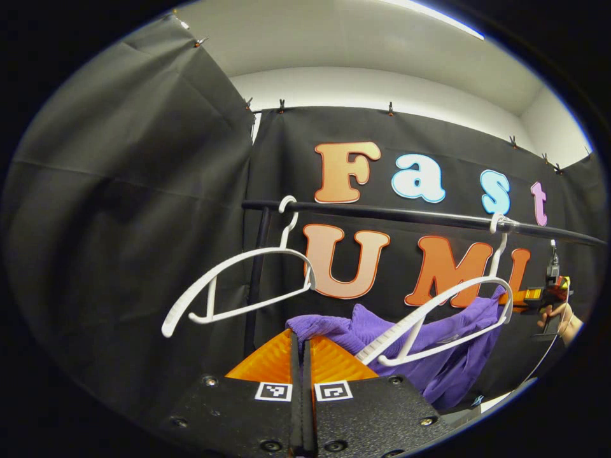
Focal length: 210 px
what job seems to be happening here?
hanging up a purple garment, it seems
Does the camera see point [171, 118] at a greater distance than the black rail located at [405, 217]?
yes
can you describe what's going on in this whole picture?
a gripper with orange fingers is holding some purple fabric in front of a dark rail with two white hangers on it. behind that is a black cloth backdrop with colorful letters stuck on it, and another gripper held by a hand is over on the right. a pale wall and ceiling show above the backdrop.
For this image, determine the depth of point [161, 262]. No need to be exact. Tell me briefly.
Roughly 0.42 m from the viewpoint.
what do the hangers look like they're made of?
they look like white plastic.
From the camera, how far is point [382, 297]? No need to be exact. Tell me briefly.
0.65 m, roughly.
State how much farther from the camera point [443, 117] is than point [145, 196]. No need to be exact. Tell me briefly.
by 0.36 m
